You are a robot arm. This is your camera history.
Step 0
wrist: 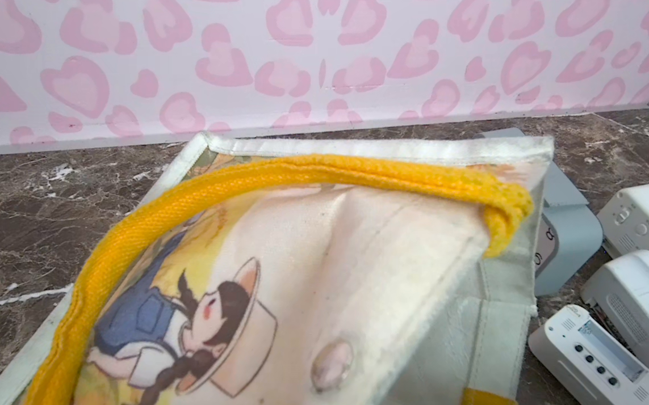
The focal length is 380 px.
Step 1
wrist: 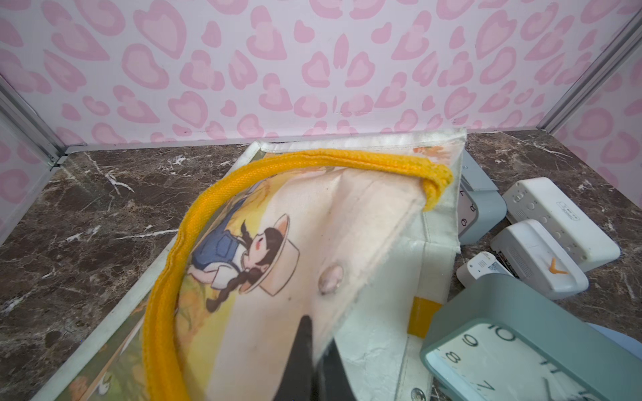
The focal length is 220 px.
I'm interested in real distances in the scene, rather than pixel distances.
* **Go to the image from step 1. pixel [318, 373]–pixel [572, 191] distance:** 664 millimeters
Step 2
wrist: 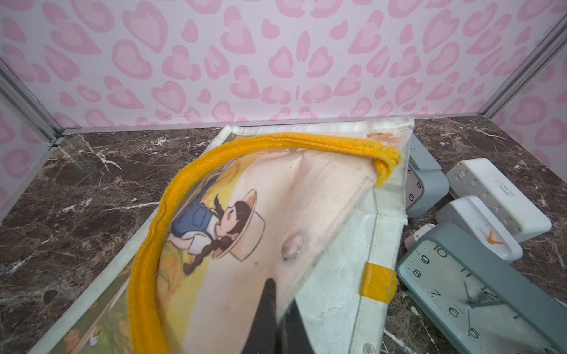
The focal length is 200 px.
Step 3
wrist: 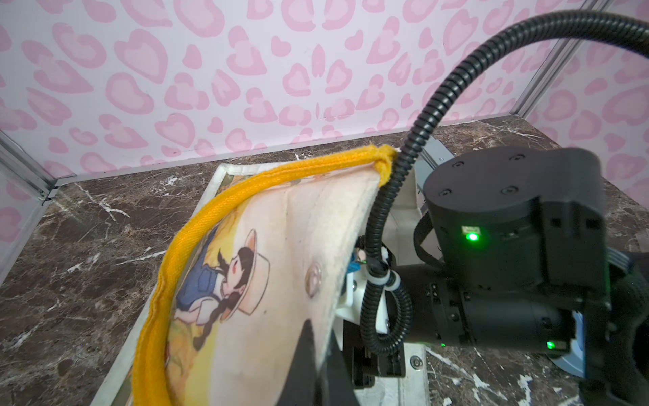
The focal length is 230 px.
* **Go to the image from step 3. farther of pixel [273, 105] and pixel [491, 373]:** Pixel [273, 105]
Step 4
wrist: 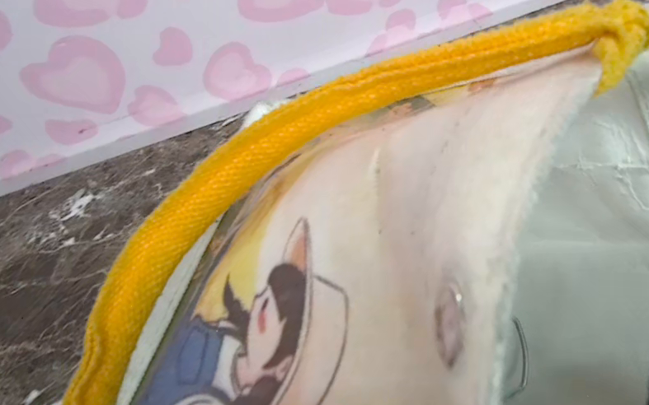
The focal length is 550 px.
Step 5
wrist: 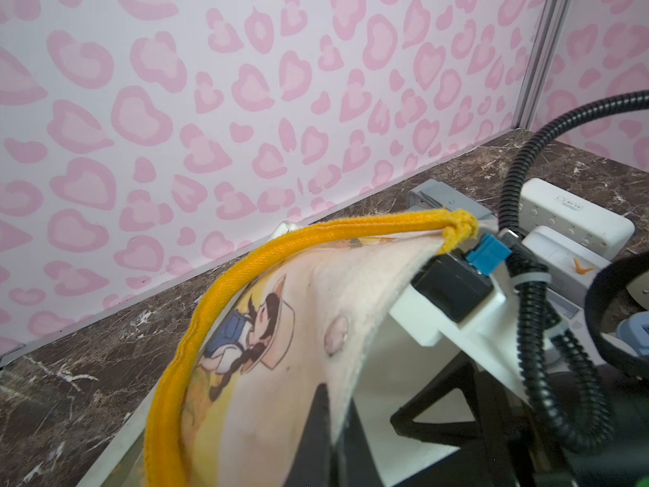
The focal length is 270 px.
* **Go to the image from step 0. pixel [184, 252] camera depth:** 167 millimeters
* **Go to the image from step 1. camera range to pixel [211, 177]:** 427 millimeters
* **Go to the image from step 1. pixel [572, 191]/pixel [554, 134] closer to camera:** Pixel [572, 191]
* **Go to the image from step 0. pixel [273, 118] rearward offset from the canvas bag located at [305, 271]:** 419 millimeters
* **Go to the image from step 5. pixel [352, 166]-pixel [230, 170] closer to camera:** Pixel [230, 170]
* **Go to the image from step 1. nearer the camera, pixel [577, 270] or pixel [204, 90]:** Pixel [577, 270]
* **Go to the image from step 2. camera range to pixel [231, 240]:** 119 millimeters
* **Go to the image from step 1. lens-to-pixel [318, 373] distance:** 65 millimeters
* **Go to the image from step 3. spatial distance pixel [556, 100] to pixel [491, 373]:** 687 millimeters
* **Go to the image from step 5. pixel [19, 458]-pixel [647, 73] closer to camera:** Pixel [19, 458]
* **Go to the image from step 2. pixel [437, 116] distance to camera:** 574 millimeters
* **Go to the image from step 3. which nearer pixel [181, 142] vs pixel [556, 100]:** Pixel [181, 142]
